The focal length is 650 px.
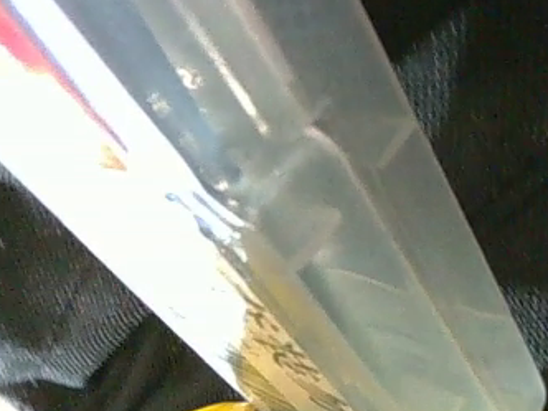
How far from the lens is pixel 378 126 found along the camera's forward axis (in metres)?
0.064

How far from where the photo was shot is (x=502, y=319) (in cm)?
7.6

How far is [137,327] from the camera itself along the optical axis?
0.436 feet

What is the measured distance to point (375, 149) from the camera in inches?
2.53

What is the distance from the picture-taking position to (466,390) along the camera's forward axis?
0.243 ft

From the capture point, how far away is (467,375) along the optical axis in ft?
0.242

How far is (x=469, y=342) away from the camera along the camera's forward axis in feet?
0.241

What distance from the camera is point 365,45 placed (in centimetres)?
6.3

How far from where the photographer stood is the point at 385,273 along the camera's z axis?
68 millimetres
